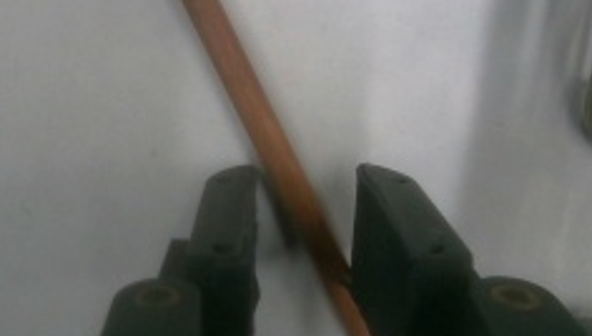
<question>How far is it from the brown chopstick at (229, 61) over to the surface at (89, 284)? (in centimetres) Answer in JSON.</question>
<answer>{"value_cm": 5.4}</answer>
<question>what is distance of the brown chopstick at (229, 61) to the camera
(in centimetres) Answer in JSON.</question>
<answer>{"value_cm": 10.4}</answer>
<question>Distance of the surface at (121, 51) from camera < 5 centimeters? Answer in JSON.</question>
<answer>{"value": false}</answer>
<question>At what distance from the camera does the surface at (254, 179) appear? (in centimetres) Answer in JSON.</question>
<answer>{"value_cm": 10.6}</answer>
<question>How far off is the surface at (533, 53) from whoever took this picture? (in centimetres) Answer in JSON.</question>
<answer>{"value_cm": 11.5}</answer>
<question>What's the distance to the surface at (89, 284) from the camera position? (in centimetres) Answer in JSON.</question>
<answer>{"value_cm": 10.9}</answer>
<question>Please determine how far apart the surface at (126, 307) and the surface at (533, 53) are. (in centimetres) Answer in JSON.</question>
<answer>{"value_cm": 9.4}</answer>
